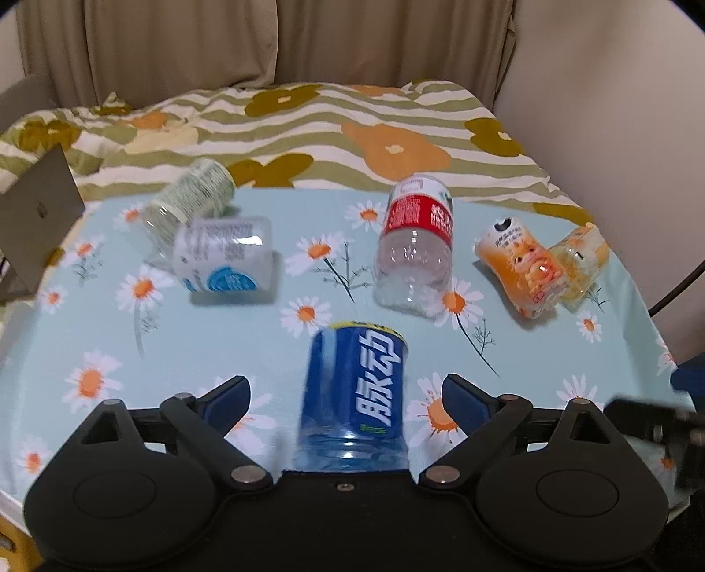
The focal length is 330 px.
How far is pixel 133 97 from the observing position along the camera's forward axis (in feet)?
3.533

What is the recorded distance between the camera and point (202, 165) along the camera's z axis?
0.929 ft

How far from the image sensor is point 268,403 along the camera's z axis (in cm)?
21.8

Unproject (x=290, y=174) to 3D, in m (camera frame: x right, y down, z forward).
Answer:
(-0.119, -0.276, 0.647)

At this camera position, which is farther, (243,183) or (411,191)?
(243,183)

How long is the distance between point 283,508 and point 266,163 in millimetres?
766

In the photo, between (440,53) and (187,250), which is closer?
(187,250)

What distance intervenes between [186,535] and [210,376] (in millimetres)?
200

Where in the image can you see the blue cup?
(355, 392)

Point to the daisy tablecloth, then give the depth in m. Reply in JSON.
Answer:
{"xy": [88, 351], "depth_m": 0.224}

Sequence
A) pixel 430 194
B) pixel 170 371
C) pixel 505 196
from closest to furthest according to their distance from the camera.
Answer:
pixel 170 371 → pixel 430 194 → pixel 505 196

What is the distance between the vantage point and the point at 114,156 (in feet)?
2.348

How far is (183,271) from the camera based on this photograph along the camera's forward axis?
0.752 feet

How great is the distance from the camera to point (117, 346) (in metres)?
0.231

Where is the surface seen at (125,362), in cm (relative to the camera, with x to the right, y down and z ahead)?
(-18.2, 4.8, 22.3)

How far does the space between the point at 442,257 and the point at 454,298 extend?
0.053 meters

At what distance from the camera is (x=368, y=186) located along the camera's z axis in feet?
2.171

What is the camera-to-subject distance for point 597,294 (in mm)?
305

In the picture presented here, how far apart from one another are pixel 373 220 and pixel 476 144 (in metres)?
0.737
